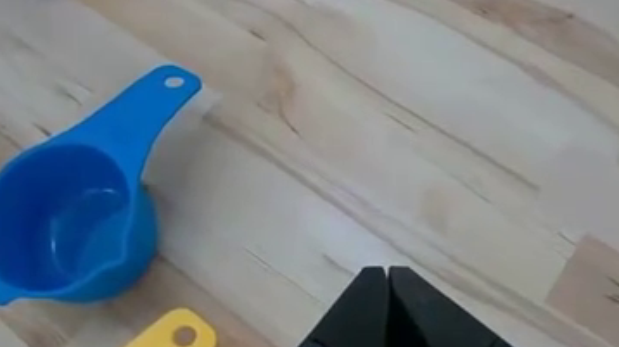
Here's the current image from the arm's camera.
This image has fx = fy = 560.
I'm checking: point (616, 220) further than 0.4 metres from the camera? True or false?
False.

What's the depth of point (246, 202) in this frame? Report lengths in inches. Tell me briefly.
From the lens, point (246, 202) is about 12.4 inches away.

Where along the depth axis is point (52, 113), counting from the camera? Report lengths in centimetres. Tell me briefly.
Seen from the camera, point (52, 113) lies at a depth of 35.6 centimetres.

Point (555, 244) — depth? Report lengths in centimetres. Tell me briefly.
Looking through the camera, point (555, 244) is about 28.3 centimetres away.

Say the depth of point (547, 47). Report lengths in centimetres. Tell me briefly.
The z-distance from the camera to point (547, 47) is 32.7 centimetres.

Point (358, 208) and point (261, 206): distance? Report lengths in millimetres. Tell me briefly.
The estimated distance from point (261, 206) to point (358, 208) is 54 millimetres.

